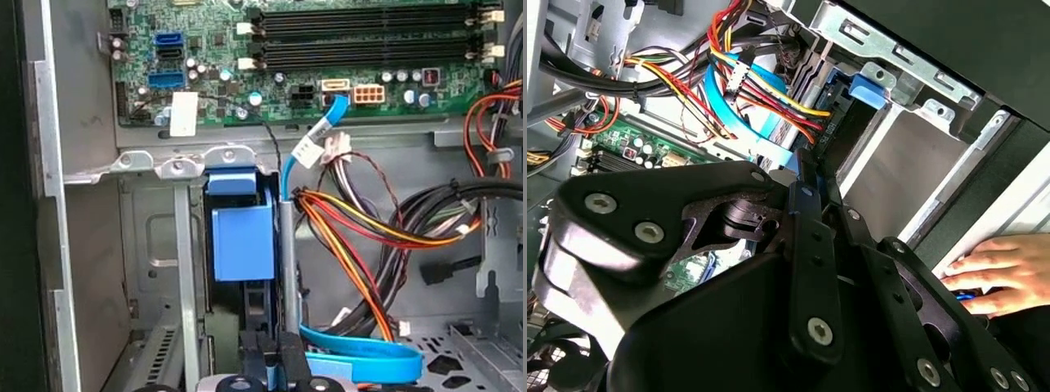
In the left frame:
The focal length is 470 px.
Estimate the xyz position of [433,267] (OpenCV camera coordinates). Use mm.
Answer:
(118, 49, 333)

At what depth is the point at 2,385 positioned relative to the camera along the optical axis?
0.156m

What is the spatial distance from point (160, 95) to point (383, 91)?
139mm

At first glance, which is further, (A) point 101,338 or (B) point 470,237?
(B) point 470,237

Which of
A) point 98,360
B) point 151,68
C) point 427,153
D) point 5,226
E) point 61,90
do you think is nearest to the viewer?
point 5,226

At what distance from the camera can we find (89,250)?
25.0 centimetres

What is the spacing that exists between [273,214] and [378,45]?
17.1 cm

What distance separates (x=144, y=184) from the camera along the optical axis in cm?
32.0

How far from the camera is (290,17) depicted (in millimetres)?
289

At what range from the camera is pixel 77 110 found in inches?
9.49

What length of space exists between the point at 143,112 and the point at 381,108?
152 mm

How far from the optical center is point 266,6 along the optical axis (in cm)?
29.2

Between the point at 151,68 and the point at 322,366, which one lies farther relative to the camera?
the point at 151,68

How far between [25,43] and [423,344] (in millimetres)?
293

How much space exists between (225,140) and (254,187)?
0.506 ft

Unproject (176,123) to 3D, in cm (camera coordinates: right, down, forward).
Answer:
(-4.4, -3.7, 24.1)

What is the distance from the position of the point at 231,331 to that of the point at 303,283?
0.160 metres

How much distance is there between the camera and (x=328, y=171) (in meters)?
0.312

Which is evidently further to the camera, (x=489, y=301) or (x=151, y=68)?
(x=489, y=301)

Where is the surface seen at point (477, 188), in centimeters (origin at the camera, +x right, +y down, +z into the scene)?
(12.0, -0.5, 26.7)

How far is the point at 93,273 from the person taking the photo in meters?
0.254

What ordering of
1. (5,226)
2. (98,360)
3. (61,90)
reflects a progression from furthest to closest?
(98,360), (61,90), (5,226)

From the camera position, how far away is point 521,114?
27.2cm
